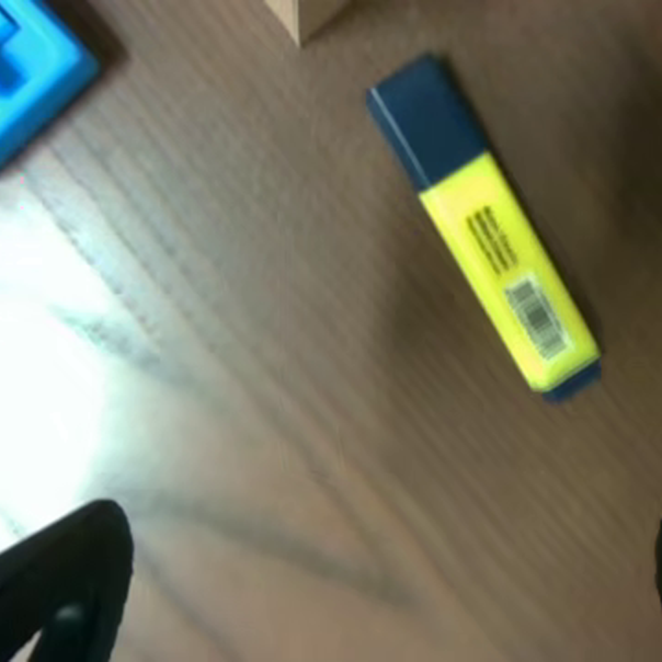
Looking down the gripper's axis, how far ahead of the tips is the yellow highlighter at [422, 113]?
11.0 centimetres
To point the jaws dead-on at the yellow highlighter, how much should they move horizontally and vertically in the tool frame?
0.9 centimetres to the right, 5.6 centimetres up
